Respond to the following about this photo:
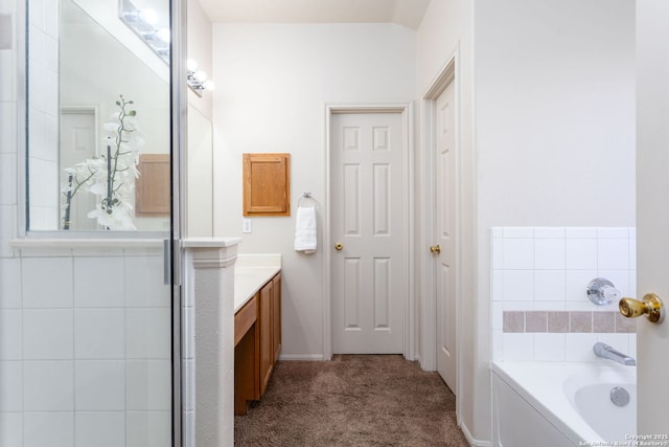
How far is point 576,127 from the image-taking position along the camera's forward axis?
5.54ft

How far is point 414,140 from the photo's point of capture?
2.83 metres

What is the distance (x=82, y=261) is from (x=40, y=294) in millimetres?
126

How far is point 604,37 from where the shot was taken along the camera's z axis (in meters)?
1.70

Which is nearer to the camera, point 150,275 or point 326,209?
point 150,275

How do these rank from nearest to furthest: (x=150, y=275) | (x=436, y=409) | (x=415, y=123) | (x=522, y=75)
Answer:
(x=150, y=275) → (x=522, y=75) → (x=436, y=409) → (x=415, y=123)

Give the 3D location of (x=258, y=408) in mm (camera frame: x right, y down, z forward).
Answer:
(-441, 1077, 2078)

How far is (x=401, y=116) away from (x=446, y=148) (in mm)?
697

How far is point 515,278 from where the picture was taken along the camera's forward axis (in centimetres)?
168

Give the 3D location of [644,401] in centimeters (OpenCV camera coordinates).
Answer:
(65, 37, 75)

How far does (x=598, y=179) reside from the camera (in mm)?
1693

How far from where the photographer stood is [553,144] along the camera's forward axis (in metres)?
1.69

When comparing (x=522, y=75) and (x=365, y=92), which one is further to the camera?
(x=365, y=92)

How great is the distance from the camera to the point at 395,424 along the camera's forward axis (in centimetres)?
194

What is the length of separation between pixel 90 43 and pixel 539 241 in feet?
6.14

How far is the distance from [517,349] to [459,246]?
0.56 metres

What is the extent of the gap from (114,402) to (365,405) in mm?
1519

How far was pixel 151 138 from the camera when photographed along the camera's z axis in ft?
3.42

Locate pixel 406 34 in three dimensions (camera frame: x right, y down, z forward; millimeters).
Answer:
(572, -1513, 2855)

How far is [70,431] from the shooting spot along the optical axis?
0.94m

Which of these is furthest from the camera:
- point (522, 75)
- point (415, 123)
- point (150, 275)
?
point (415, 123)

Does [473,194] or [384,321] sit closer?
[473,194]

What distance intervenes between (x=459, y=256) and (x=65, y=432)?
1.73 meters
